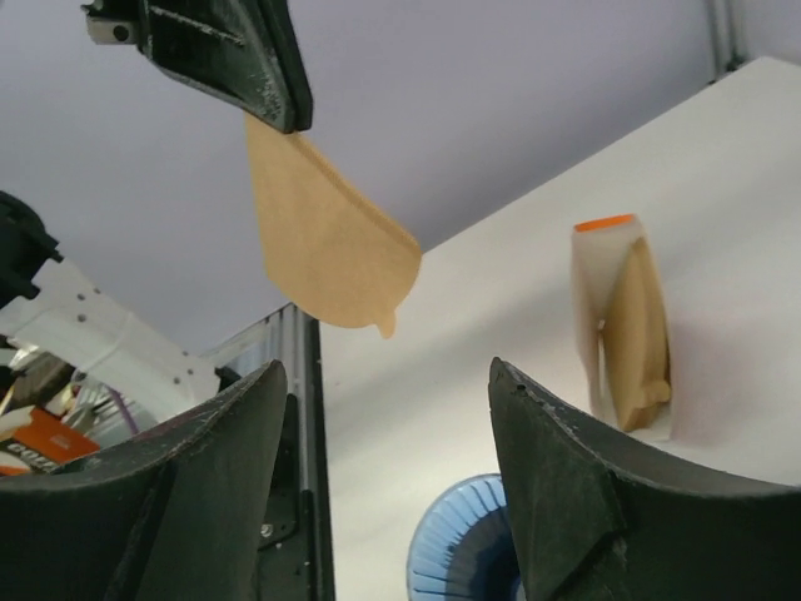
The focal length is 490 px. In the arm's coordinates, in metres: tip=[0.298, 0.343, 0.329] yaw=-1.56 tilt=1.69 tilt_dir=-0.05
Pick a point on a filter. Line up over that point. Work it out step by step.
Filter: pixel (463, 557)
Going straight down, the gripper lands: below the image
Offset right in the image ~ -0.054 m
Offset up in the image ~ 0.017 m
Image right, in the arm's axes = (cos(yaw), sin(yaw)) = (cos(-1.56), sin(-1.56)) = (0.011, -1.000)
Image up, in the arm's axes = (-sin(yaw), cos(yaw)) = (1.000, 0.011)
Move = offset right * image right + offset up * image up = -0.054 * (0.011, -1.000) + 0.017 * (1.000, 0.011) = (0.016, 0.054) m
Goal = tip + move = (0.298, 0.343) + (0.016, 0.054) = (0.314, 0.397) m
Distance to move = sqrt(0.016**2 + 0.054**2) = 0.056 m
Lined up before moving (within 0.02 m)? 0.056 >= 0.02, so no
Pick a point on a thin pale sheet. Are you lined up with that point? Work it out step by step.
Thin pale sheet: pixel (343, 262)
Going straight down, the gripper lands: below the image
Offset right in the image ~ -0.026 m
Offset up in the image ~ 0.074 m
Image right, in the arm's axes = (cos(yaw), sin(yaw)) = (cos(-1.56), sin(-1.56)) = (0.011, -1.000)
Image up, in the arm's axes = (-sin(yaw), cos(yaw)) = (1.000, 0.011)
Move = offset right * image right + offset up * image up = -0.026 * (0.011, -1.000) + 0.074 * (1.000, 0.011) = (0.074, 0.027) m
Goal = tip + move = (0.298, 0.343) + (0.074, 0.027) = (0.372, 0.370) m
Distance to move = sqrt(0.074**2 + 0.027**2) = 0.079 m
Lined up (within 0.02 m)? 0.079 >= 0.02, so no
